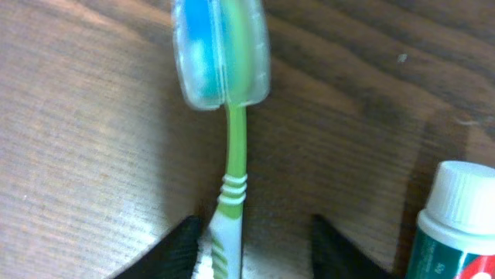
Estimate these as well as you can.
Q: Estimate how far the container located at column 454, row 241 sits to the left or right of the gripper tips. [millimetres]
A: right by 65 mm
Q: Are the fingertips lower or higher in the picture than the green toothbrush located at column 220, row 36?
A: lower
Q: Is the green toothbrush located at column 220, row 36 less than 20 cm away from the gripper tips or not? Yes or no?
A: yes
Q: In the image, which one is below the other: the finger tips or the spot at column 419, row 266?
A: the spot at column 419, row 266
